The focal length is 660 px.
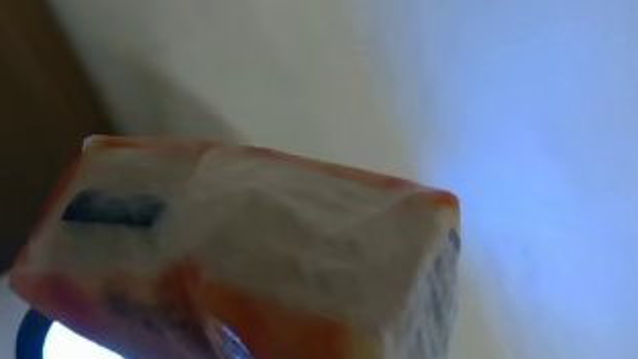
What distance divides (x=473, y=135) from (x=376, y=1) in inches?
2.17

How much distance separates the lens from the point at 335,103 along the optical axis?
0.784ft

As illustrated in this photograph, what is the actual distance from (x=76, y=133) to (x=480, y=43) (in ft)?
0.529

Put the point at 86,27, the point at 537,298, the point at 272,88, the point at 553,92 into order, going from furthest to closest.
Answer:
the point at 86,27, the point at 272,88, the point at 537,298, the point at 553,92

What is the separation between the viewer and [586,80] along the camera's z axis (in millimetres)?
199

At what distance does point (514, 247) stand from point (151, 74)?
0.158 m

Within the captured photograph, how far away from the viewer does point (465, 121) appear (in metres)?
0.220

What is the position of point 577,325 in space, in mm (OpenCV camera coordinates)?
(89, 50, 221)

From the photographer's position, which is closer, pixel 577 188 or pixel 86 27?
pixel 577 188

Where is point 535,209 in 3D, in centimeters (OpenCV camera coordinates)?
(7.2, 1.0, 21.7)

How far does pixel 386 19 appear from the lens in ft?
0.728

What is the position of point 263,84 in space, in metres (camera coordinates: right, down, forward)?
(-0.020, -0.035, 0.250)

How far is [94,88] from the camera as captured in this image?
11.22 inches

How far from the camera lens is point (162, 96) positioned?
27.4cm

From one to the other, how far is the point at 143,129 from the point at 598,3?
7.18 inches

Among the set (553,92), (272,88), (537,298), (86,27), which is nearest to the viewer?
(553,92)

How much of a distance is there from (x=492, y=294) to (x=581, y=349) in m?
0.036

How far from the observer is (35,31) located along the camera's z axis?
0.272m

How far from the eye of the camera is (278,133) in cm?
25.4

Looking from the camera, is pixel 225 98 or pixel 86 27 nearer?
pixel 225 98

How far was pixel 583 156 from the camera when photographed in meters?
0.205

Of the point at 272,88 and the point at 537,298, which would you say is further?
the point at 272,88

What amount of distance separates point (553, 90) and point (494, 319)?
0.277 ft
